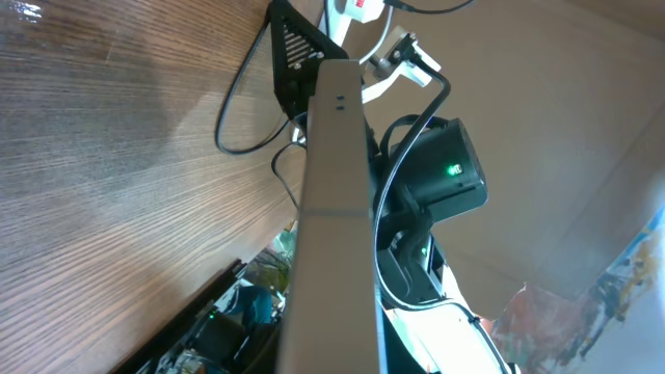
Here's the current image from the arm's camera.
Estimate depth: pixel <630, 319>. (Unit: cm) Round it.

225cm

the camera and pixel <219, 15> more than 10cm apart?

yes

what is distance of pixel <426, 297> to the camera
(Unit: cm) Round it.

29cm

